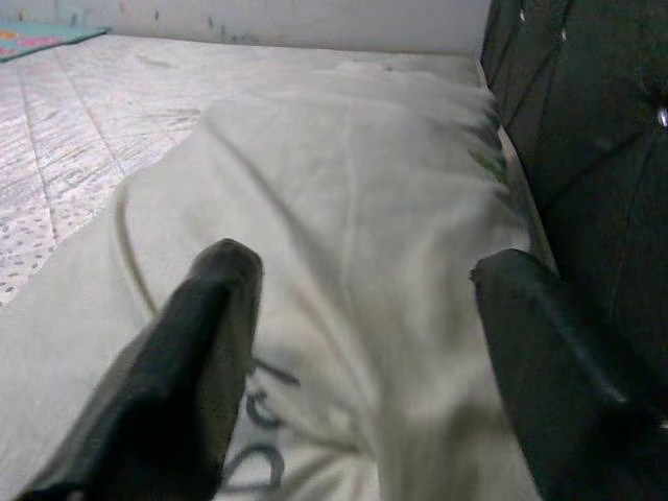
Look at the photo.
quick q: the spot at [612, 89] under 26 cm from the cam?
no
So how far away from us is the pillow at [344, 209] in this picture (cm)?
24.0 cm
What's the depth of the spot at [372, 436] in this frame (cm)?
13.9 cm
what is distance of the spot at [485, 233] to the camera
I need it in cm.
23.8 cm
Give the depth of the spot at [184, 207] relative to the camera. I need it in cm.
22.9 cm
